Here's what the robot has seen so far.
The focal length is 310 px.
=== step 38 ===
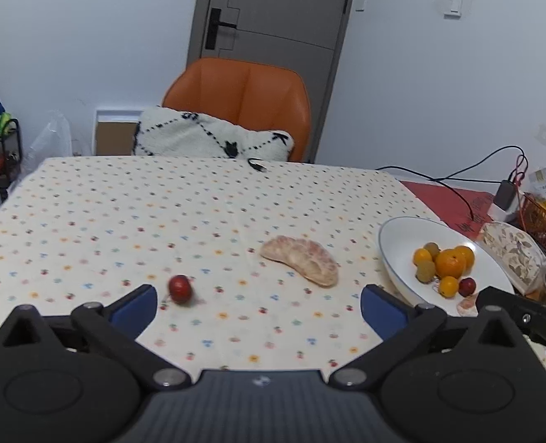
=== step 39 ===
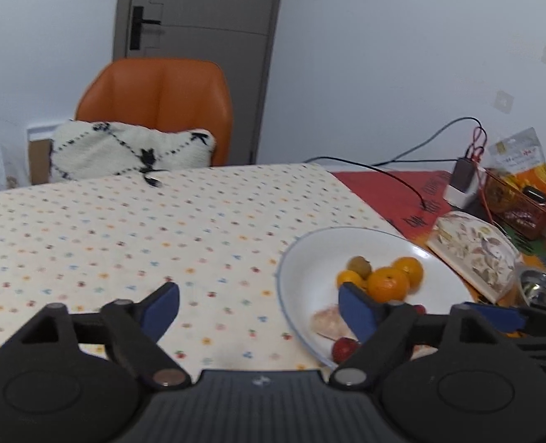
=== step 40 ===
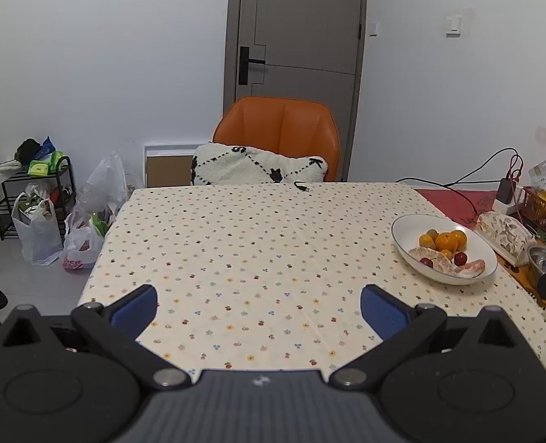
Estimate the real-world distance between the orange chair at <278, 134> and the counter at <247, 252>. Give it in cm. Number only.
79.7
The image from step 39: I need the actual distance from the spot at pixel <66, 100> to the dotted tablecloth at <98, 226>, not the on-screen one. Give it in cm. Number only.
140.3
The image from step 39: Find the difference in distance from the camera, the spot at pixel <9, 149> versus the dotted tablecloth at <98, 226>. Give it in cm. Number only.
85.1
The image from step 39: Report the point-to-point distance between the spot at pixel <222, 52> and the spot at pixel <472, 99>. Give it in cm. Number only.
131.7
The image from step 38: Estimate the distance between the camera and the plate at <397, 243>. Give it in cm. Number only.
38.4
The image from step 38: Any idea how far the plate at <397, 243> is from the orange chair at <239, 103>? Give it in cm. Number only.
77.2
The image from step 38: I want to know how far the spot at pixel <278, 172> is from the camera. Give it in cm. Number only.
55.7
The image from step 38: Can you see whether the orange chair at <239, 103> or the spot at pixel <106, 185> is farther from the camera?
orange chair at <239, 103>
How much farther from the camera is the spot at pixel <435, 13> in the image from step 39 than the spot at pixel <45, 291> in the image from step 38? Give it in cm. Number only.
48.7
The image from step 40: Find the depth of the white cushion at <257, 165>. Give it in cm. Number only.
107.1
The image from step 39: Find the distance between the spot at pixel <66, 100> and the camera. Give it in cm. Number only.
124.7
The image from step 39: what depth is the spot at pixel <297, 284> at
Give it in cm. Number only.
27.8
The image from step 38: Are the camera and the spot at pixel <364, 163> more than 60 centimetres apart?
Yes
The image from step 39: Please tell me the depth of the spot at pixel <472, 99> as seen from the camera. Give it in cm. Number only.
69.9
